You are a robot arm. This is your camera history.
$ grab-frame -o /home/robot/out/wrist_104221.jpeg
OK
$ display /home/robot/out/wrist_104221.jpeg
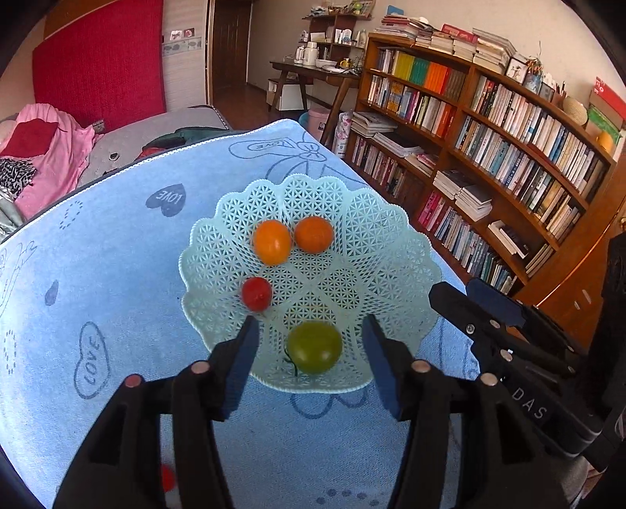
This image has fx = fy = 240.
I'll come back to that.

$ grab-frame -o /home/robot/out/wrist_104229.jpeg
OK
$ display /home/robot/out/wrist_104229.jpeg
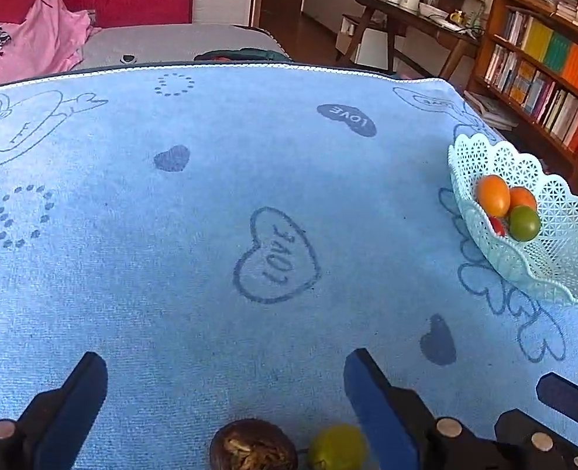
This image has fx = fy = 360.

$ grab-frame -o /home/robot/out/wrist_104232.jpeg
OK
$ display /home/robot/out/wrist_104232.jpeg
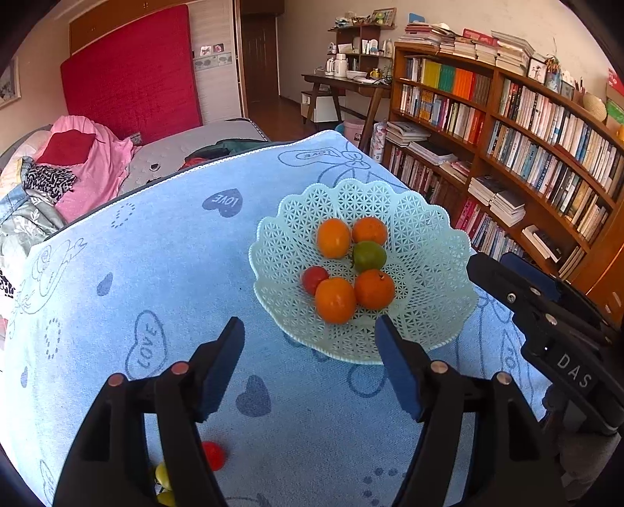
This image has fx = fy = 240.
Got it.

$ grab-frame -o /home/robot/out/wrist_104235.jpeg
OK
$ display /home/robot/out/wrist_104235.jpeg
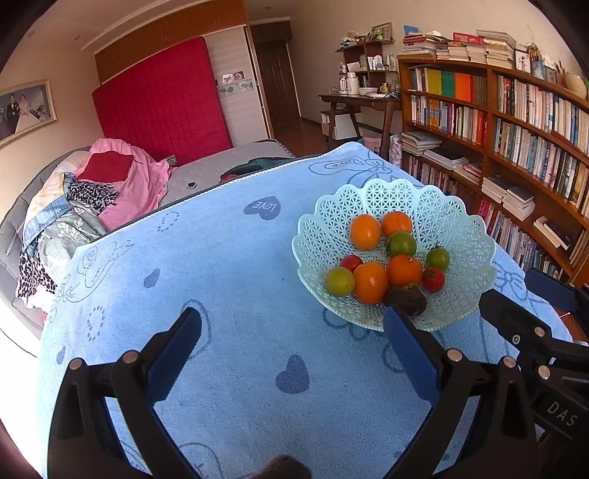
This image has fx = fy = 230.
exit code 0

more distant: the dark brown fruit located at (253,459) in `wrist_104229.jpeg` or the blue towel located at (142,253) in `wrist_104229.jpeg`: the blue towel
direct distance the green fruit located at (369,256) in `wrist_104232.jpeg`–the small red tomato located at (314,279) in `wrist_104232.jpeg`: 5.8 centimetres
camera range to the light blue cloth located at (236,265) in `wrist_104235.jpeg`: 29.1 centimetres
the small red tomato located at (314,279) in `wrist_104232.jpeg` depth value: 22.2 centimetres
